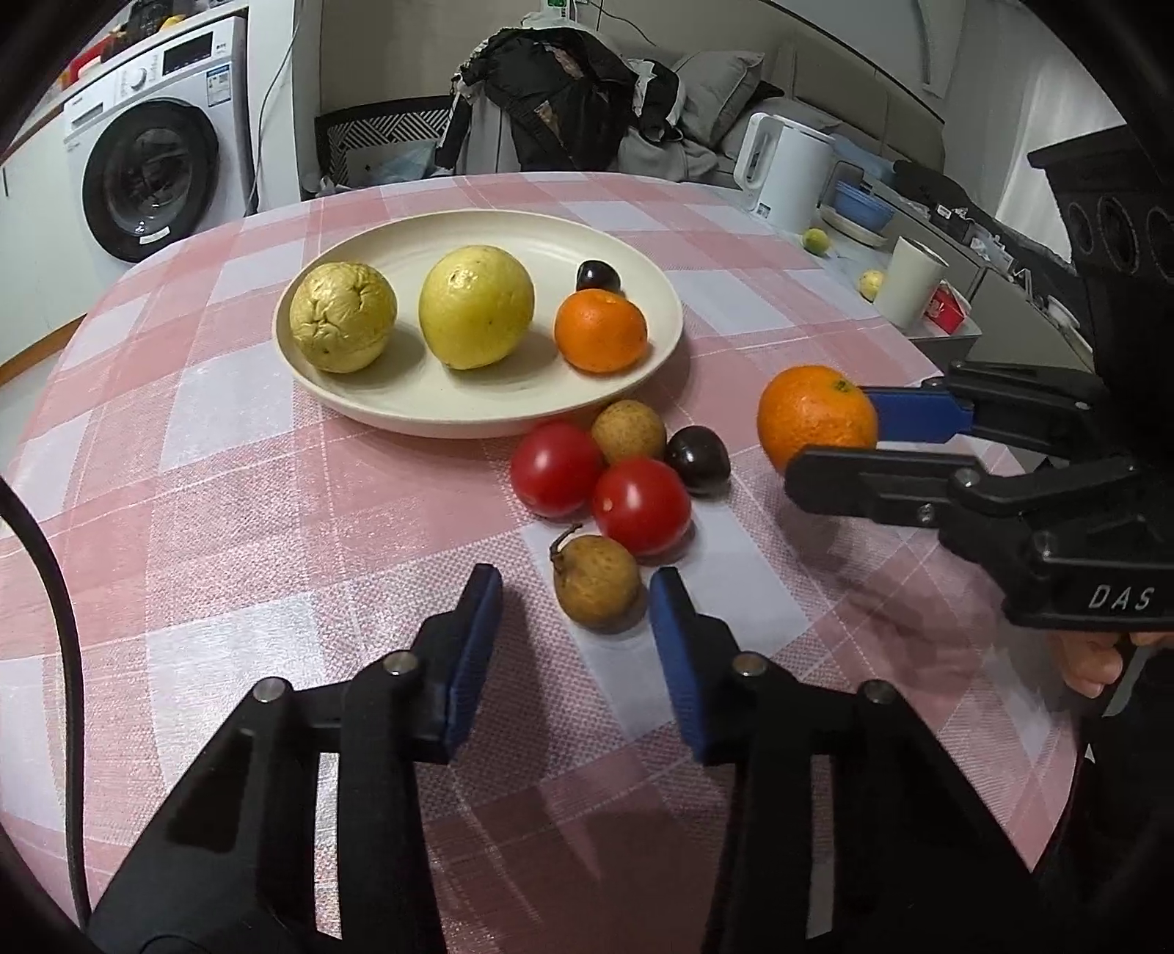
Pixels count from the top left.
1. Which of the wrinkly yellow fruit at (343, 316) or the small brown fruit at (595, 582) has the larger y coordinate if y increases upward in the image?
the wrinkly yellow fruit
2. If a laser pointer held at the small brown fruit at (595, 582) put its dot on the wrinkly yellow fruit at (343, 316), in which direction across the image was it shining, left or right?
left
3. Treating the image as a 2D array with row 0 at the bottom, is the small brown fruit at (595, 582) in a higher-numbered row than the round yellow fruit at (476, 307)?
no
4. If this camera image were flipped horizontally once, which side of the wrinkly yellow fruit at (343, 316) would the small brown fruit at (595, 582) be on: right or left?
left
